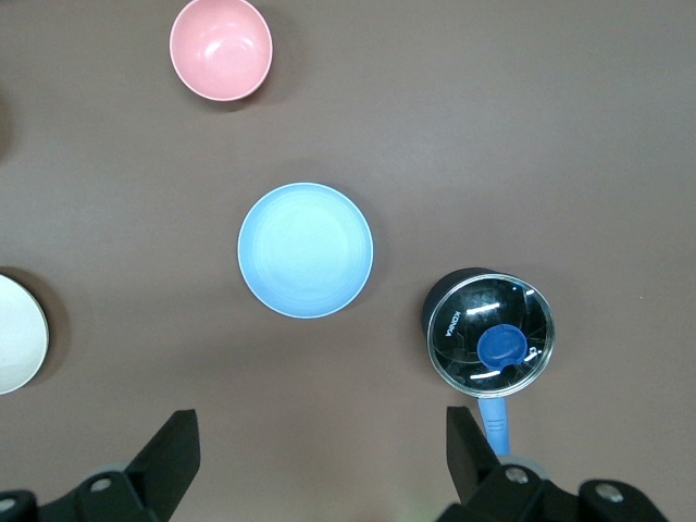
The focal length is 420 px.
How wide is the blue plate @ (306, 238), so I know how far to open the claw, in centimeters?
around 19.8 centimeters
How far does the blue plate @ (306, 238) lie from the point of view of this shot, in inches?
around 24.9 inches
